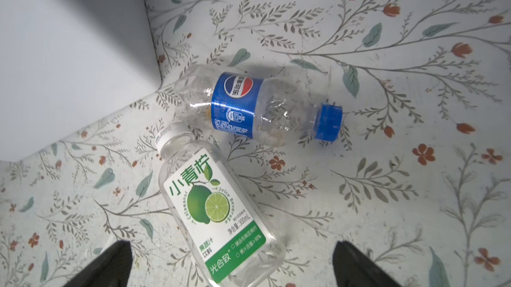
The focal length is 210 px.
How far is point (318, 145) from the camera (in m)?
0.210
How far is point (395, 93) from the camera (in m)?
0.203
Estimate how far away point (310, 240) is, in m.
0.189
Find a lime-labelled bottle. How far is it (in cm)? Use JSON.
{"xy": [236, 245], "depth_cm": 16.5}
